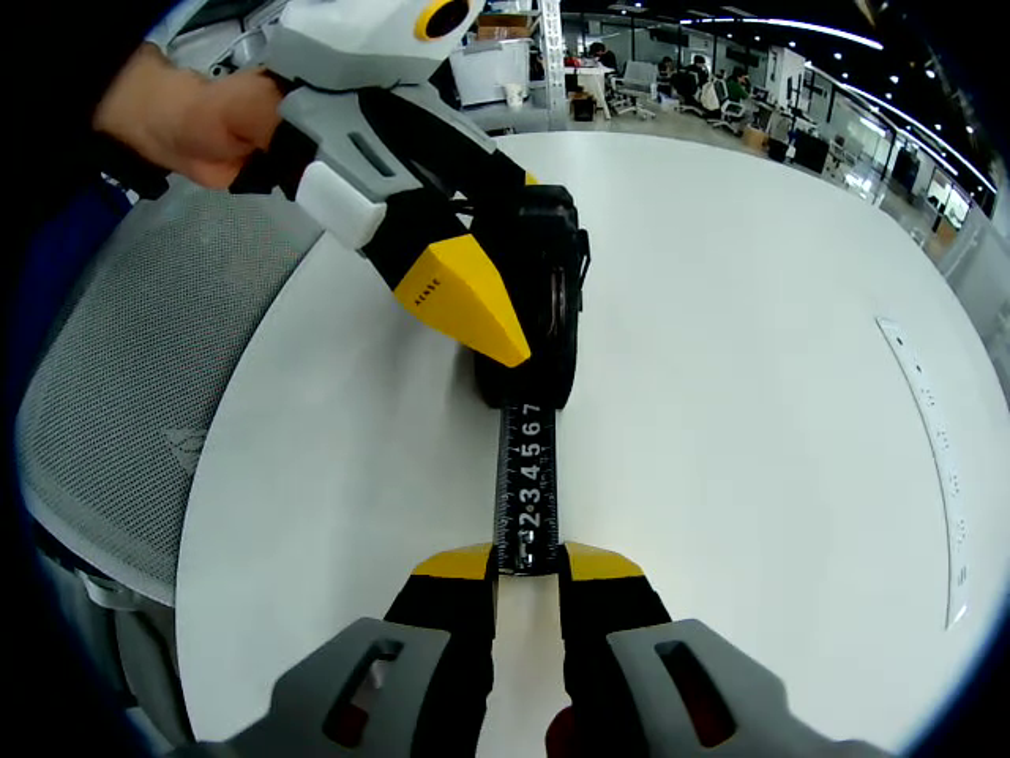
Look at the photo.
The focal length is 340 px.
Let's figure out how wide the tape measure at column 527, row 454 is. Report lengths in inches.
0.9
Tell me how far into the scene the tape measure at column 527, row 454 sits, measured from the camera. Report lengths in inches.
5.1
